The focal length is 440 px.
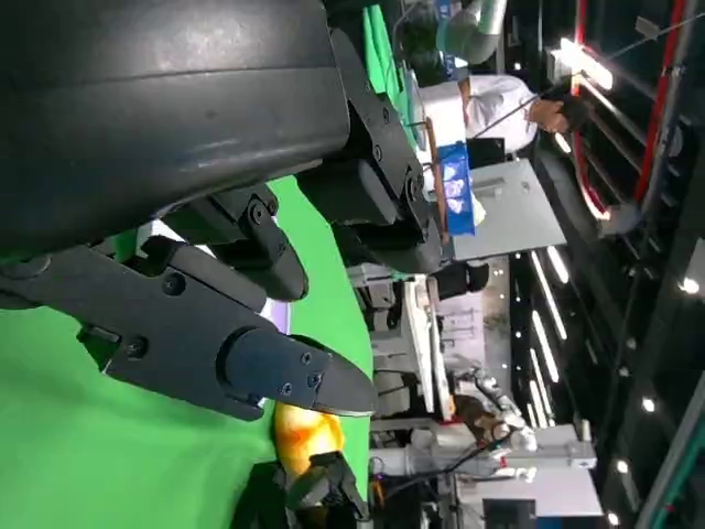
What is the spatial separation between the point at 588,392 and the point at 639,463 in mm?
1036

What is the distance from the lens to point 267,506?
303mm

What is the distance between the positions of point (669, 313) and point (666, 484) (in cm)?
154.0

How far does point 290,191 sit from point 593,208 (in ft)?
20.182

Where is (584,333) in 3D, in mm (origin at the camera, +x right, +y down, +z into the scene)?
(2888, 866, 5517)

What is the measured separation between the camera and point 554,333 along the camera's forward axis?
5.587 meters

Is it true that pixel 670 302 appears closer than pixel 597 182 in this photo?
Yes

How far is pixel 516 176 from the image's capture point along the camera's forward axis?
1.699 m

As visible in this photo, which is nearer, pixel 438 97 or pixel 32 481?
pixel 32 481

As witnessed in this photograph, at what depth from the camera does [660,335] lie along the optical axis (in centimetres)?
394.7

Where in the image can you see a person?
(508, 98)

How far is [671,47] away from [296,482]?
498.1 cm

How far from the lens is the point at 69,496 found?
18.5cm

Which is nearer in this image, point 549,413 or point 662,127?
point 662,127

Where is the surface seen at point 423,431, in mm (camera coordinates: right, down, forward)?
(403, 1030, 2684)

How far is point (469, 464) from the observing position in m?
2.499

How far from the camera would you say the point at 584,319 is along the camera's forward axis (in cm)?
547.2

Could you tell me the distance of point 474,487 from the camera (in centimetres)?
287.1
